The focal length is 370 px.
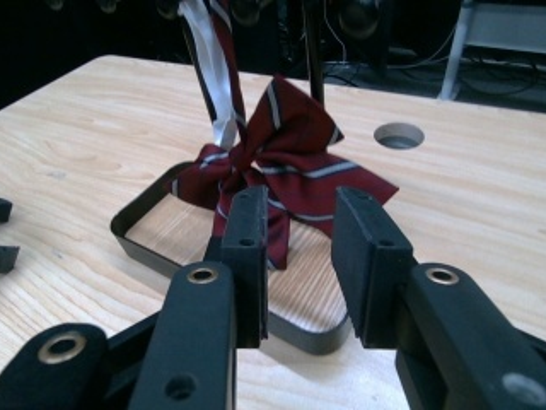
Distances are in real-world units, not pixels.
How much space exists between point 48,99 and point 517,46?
1.501 m

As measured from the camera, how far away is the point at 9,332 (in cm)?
26.6

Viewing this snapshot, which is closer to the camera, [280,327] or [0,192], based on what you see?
[280,327]

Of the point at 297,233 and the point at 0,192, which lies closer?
the point at 297,233

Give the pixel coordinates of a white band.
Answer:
(209,52)

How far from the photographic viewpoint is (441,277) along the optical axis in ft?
0.232

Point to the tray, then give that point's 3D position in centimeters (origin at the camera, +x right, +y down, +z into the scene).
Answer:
(139, 245), at (-9.8, 2.9, 27.1)

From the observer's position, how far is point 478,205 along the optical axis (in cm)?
30.0

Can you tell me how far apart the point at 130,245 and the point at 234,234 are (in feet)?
0.743

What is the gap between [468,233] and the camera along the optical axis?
0.281 m

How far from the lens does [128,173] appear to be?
1.282 ft

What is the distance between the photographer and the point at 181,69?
22.47 inches

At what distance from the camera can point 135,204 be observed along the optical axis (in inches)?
12.20

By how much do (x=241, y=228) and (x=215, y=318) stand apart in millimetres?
27

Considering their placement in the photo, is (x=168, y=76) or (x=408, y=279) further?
(x=168, y=76)

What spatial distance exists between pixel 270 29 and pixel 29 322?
1.472 m

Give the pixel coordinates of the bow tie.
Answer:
[292, 154]

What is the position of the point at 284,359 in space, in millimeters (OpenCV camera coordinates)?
(7, 96, 229)

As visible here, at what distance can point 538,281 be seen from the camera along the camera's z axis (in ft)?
0.810

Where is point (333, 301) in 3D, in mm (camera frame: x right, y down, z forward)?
(40, 63, 244)
